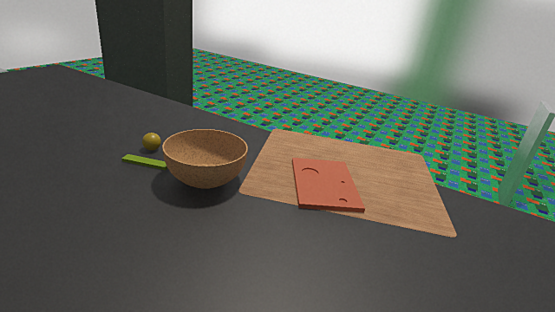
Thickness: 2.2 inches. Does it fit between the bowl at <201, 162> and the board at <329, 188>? Yep
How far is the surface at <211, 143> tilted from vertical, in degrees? 18 degrees
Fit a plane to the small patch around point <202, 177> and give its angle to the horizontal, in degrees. 77 degrees
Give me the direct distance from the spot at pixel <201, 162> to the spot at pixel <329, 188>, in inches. 11.7 inches
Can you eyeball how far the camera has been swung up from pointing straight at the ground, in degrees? 63 degrees
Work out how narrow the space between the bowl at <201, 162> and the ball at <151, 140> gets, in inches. 3.3 inches
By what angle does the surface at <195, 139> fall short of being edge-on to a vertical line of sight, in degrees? 11 degrees
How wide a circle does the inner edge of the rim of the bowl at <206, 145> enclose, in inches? 6.6 inches
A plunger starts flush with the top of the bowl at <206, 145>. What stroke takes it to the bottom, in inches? 2.8 inches
